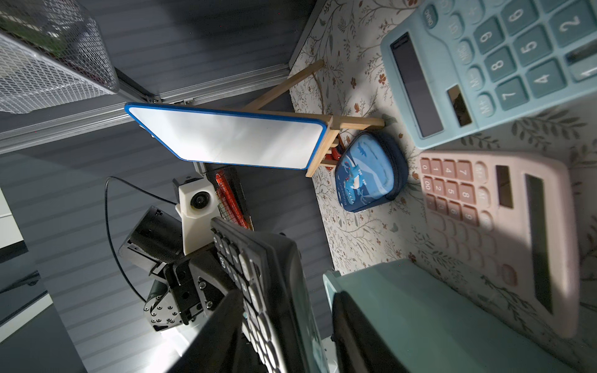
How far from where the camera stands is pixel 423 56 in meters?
0.196

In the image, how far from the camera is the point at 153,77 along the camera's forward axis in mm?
536

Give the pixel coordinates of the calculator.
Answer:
(267, 284)

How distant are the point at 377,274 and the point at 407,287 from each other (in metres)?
0.043

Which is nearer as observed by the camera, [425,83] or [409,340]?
[425,83]

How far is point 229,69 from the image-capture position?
2.032ft

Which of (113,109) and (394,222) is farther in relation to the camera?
(113,109)

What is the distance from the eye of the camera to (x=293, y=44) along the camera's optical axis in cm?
54.5

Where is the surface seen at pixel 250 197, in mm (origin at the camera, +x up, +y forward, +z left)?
(-50, 758, 142)

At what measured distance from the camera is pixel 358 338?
65mm

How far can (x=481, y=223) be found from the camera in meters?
0.195

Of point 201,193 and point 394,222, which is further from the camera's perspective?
point 394,222

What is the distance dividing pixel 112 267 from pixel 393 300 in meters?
0.841

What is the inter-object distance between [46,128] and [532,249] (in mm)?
1002

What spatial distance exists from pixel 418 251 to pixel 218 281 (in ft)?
1.001

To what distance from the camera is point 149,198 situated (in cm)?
69.3

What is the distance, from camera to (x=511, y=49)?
0.475 feet

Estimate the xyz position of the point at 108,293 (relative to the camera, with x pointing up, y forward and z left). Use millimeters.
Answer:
(-347, 698, 601)
